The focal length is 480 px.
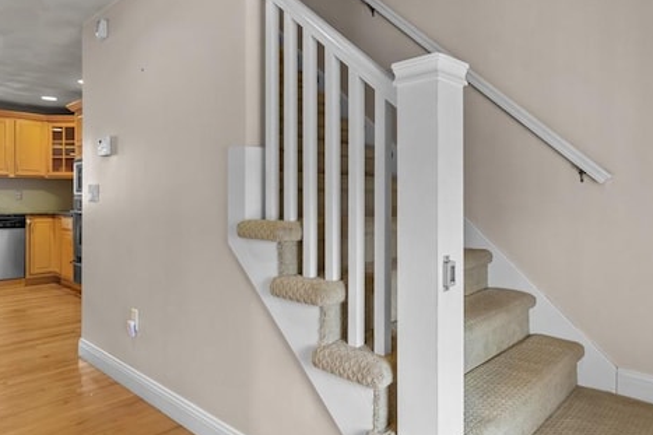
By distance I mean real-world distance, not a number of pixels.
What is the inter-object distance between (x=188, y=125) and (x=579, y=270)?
1944 millimetres

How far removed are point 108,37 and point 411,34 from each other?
184 centimetres

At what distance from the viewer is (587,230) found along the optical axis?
2116 millimetres

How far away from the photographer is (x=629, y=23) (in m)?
1.94

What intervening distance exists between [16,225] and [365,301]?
5961 millimetres

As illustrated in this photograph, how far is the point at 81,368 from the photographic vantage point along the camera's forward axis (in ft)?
10.4

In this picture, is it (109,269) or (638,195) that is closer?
(638,195)

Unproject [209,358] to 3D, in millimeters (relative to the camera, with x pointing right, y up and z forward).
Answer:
(-529, -637, 2222)

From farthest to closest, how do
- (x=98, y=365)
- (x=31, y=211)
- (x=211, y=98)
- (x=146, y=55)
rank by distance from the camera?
(x=31, y=211) → (x=98, y=365) → (x=146, y=55) → (x=211, y=98)

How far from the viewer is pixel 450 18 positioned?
100 inches

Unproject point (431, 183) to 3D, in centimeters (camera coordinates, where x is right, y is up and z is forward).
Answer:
(29, 9, 130)

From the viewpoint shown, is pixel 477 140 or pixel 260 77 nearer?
pixel 260 77

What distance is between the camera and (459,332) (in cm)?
138

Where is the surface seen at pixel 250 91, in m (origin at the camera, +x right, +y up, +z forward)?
(-0.31, 0.52, 1.99)

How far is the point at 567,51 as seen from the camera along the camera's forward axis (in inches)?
83.9

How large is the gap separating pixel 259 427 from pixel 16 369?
2.07 meters

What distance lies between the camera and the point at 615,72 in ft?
6.54

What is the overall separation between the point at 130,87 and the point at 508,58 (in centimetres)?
206

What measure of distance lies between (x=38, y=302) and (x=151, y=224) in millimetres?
3385

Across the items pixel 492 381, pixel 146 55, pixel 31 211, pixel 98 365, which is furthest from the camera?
pixel 31 211

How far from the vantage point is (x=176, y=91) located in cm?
237

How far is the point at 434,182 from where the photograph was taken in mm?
1291

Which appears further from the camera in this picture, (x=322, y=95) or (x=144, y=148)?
(x=322, y=95)
